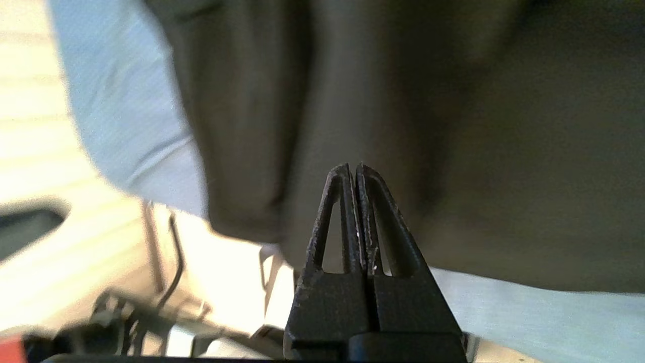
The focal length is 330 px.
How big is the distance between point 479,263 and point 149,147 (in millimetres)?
423

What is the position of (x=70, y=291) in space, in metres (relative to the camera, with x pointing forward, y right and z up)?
(1.562, -1.237, -0.539)

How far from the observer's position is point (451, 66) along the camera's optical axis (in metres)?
0.194

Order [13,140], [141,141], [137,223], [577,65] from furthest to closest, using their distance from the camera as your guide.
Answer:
[137,223] > [13,140] > [141,141] > [577,65]

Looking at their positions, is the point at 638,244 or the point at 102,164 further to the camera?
the point at 102,164

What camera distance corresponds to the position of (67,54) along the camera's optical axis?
46.9 centimetres

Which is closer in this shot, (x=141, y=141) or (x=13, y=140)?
(x=141, y=141)

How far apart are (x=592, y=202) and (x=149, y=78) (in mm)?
445

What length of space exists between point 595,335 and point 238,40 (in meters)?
0.344

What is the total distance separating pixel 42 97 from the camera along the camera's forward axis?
50.65 inches

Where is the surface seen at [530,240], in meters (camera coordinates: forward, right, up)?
(0.212, 0.138, -0.040)

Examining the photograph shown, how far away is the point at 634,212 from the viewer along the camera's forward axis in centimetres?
17.9

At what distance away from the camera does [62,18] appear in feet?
1.455

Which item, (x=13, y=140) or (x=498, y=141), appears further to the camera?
(x=13, y=140)

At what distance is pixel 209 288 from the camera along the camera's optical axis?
64.56 inches

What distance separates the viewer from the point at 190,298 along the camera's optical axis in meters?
1.745

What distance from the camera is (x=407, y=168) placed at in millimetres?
222

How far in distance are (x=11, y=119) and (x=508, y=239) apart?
5.532 ft

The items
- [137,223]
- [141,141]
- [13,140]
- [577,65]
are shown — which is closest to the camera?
[577,65]

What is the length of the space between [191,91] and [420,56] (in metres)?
0.226

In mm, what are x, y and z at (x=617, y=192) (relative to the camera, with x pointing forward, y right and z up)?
(180, 167, -7)

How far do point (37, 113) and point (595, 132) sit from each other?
1728 mm

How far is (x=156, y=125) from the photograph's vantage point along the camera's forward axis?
0.415 m
